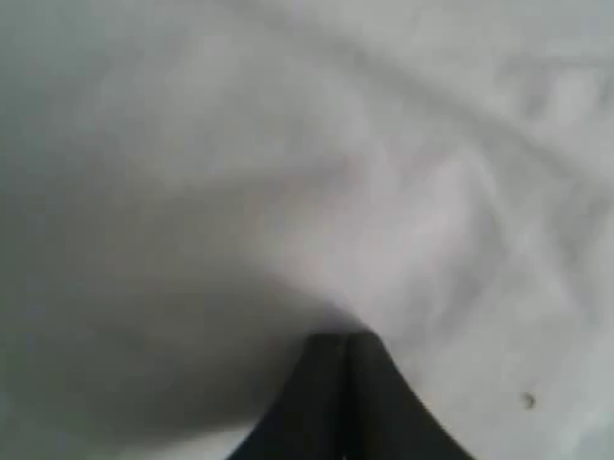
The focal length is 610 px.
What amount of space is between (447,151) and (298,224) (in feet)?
0.105

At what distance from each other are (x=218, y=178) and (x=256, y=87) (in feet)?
0.062

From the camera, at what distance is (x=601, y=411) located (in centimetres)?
12.3

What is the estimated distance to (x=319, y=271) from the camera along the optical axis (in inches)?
4.74

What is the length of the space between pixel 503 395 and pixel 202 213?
0.230 ft

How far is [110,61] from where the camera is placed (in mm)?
114

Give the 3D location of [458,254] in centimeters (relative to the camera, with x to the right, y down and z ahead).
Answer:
(3.0, 0.5, 11.8)

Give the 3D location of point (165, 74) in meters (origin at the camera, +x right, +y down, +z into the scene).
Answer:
(-0.026, -0.029, 0.114)

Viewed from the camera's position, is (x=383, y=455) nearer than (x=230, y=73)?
Yes

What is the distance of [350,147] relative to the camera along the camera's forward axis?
11.6 cm

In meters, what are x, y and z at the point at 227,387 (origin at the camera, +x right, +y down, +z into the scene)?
(-0.016, 0.031, 0.123)

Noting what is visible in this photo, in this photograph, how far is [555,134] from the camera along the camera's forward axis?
113mm

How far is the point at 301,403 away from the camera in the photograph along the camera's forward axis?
0.294 ft

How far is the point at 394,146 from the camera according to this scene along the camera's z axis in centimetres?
11.5

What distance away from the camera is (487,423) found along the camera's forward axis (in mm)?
124

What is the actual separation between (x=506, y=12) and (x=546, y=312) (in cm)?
5.8

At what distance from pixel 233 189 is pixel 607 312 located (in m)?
0.077

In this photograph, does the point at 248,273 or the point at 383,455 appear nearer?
the point at 383,455

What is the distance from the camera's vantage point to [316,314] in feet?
0.398

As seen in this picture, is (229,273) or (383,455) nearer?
(383,455)

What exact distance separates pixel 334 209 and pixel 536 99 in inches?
1.70
